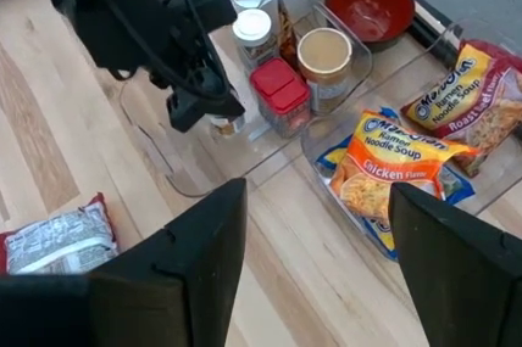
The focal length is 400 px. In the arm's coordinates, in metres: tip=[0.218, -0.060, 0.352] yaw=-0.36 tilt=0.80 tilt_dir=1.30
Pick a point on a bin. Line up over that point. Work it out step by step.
Bin: pixel (185, 172)
Spot straight below the gripper: (322, 286)
Error right in the picture ≈ -0.170 m
Error up in the picture ≈ 0.138 m
Picture right, in the arm's axes = (cos(yaw), sin(yaw)) = (cos(-0.36), sin(-0.36)) = (0.936, -0.352)
Picture up, in the arm's axes = (-sin(yaw), cos(yaw)) = (0.352, 0.936)
Move = error right * picture right + error up * picture up = -0.170 * (0.936, -0.352) + 0.138 * (0.352, 0.936) = (-0.111, 0.189) m
Target = tip + move = (0.218, -0.060) + (-0.111, 0.189) = (0.107, 0.129) m
Length of the move = sqrt((-0.111)^2 + 0.189^2) = 0.219 m
Lined up to begin with (within 0.02 m)? 0.219 >= 0.02, so no
